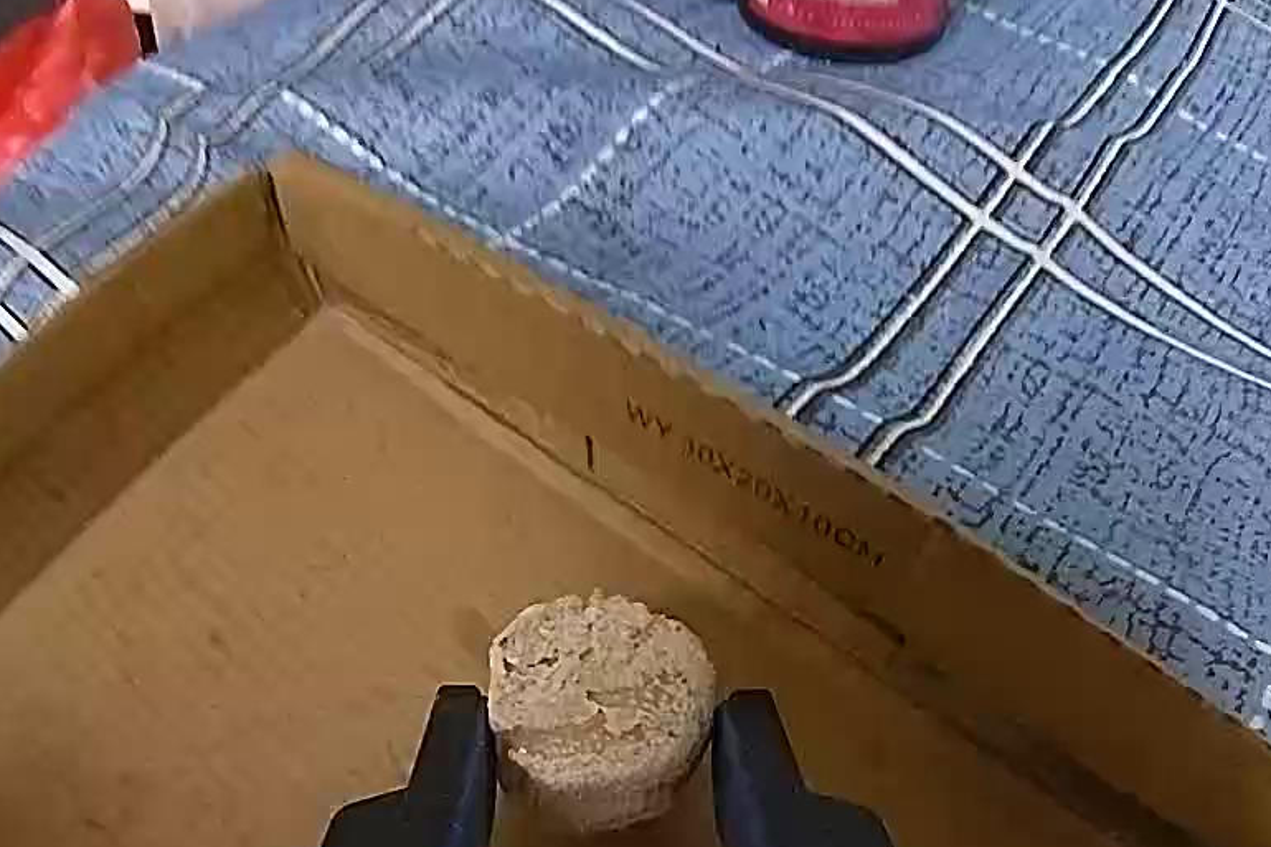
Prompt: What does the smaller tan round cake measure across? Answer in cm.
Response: Around 2.5 cm across.

